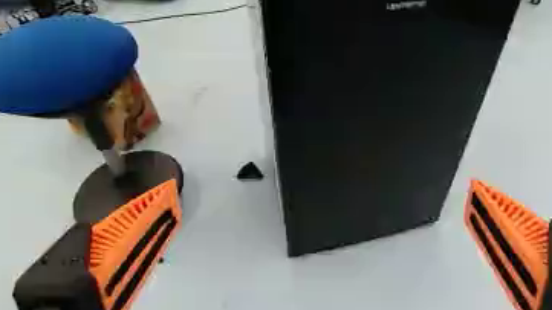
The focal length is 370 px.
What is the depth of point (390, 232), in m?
1.039
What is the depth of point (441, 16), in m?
0.609
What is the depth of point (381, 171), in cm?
84.6
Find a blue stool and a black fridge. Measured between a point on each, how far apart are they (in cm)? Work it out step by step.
Blue stool: pixel (54, 67), depth ~ 70.8 cm
Black fridge: pixel (384, 2), depth ~ 56.7 cm
Difference across the image ~ 62.4 cm
Depth difference = 70.8 - 56.7 = 14.1 cm
Distance = sqrt(difference across the image**2 + depth difference**2) = sqrt(62.4**2 + 14.1**2) = 64.0 cm
